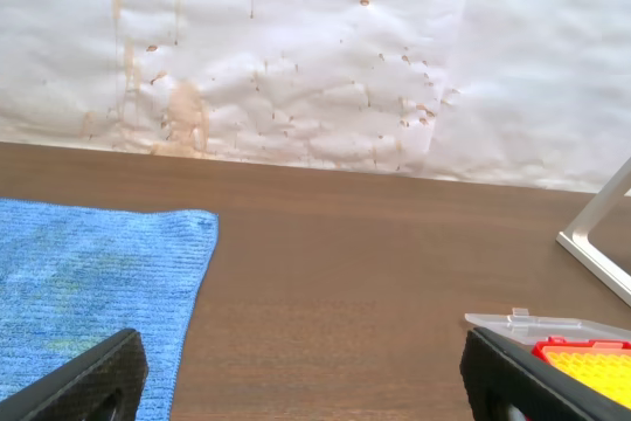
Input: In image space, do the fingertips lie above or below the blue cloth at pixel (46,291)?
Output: Below
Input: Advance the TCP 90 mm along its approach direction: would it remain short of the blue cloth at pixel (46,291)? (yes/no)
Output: Yes
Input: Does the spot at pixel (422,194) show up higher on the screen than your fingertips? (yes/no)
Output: Yes
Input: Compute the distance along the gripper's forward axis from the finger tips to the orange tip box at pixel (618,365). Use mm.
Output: Approximately 133 mm
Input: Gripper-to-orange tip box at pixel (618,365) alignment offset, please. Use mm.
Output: 221 mm right / 141 mm down
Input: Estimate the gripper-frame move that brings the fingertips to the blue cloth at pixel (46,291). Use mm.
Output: 223 mm left / 130 mm down / 171 mm forward
